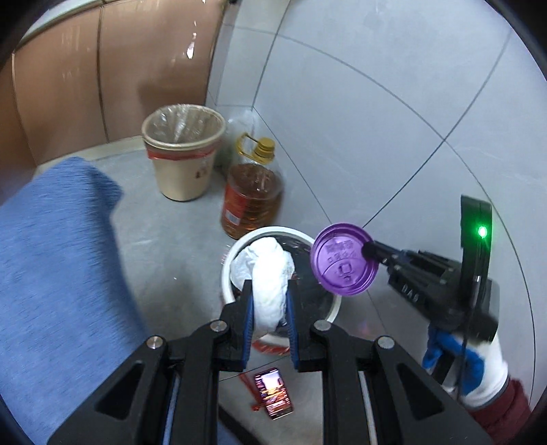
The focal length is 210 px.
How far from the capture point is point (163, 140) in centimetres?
59.0

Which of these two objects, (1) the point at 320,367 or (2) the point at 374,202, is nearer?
(1) the point at 320,367

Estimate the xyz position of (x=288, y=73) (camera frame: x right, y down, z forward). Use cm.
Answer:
(4.7, -43.8, 46.5)

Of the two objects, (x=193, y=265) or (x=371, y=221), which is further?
(x=193, y=265)

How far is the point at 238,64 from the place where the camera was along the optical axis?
20.24 inches

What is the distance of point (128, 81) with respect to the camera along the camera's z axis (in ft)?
1.64

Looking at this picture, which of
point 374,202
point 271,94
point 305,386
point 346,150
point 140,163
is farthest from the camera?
point 140,163

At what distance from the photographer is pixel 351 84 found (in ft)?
1.02

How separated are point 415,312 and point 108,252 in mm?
456

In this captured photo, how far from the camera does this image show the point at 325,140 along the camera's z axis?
0.42 metres

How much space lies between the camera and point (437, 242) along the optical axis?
9.62 inches

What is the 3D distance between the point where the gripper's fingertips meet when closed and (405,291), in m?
0.12

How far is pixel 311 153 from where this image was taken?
47.2cm

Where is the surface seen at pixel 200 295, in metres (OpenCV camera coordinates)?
(-0.209, 0.192, 0.582)

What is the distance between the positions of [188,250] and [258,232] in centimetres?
32.4

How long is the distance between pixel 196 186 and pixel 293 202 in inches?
13.68

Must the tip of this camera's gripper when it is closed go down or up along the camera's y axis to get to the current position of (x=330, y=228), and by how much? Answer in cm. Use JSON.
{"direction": "up", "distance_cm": 3.8}

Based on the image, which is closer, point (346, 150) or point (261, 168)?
point (346, 150)

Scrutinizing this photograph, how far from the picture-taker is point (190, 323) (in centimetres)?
52.8

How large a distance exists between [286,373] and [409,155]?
62.1cm

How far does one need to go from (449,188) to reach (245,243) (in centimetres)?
37.4

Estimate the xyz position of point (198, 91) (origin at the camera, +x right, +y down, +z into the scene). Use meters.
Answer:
(-0.300, -0.578, 0.695)

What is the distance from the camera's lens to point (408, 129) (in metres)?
0.25

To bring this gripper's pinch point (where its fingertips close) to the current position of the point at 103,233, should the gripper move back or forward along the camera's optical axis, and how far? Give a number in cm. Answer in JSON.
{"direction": "forward", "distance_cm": 3.1}

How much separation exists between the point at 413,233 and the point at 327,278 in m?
0.18

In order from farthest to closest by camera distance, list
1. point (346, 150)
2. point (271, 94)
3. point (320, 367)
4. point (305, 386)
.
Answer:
point (271, 94) > point (305, 386) > point (346, 150) > point (320, 367)

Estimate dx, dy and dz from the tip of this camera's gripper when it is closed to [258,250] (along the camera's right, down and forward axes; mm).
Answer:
(-8, -22, 4)
